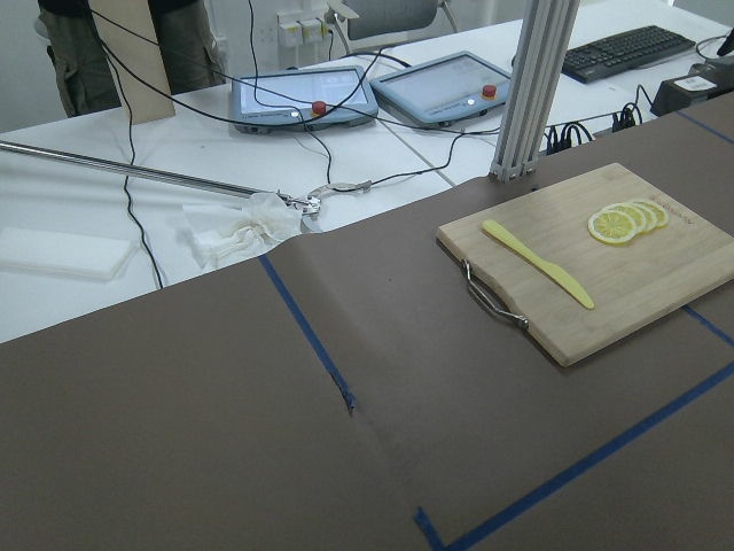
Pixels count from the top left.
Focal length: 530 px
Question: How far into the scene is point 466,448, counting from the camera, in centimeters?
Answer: Approximately 48.9 centimeters.

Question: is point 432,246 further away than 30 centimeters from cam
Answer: Yes.

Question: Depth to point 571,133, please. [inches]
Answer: Approximately 40.3 inches.

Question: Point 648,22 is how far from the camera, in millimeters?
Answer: Approximately 1545 millimeters.

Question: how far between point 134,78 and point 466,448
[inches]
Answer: Approximately 36.6 inches.

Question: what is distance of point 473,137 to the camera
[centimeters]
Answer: Approximately 107.3 centimeters.

